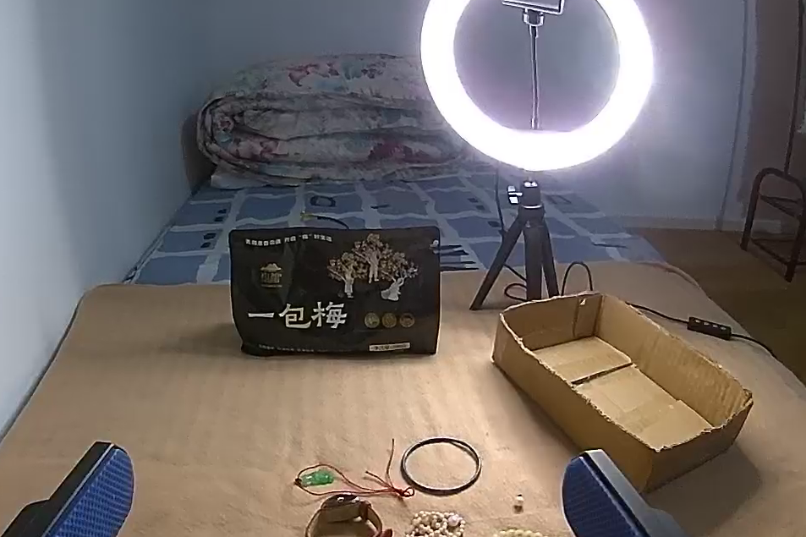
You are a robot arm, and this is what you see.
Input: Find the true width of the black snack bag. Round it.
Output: 0.14 m
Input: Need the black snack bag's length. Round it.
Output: 0.23 m
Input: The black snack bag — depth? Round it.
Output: 0.58 m
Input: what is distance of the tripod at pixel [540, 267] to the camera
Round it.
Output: 0.58 m
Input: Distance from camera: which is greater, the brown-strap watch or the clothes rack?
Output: The clothes rack
